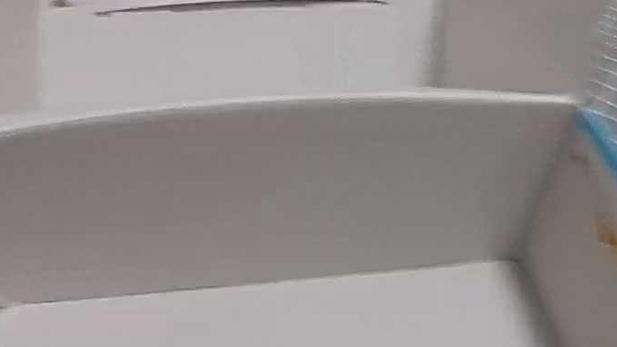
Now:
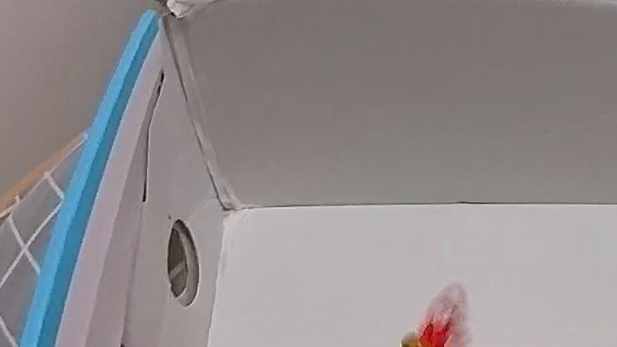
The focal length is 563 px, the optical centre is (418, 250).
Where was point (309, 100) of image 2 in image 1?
[31, 218]
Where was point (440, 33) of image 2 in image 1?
[110, 155]
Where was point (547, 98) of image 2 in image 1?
[218, 195]
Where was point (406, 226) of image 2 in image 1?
[133, 313]
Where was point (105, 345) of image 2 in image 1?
out of view
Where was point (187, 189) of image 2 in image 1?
out of view
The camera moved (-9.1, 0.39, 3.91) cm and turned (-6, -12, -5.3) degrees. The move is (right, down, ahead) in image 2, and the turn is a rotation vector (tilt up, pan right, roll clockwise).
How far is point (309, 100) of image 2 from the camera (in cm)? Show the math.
Same point in image 1: (31, 218)
Lens distortion: too large to triangulate
Estimated depth ~ 21.9 cm
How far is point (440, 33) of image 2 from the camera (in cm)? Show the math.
Same point in image 1: (110, 155)
Lens distortion: too large to triangulate
Estimated depth ~ 19.8 cm
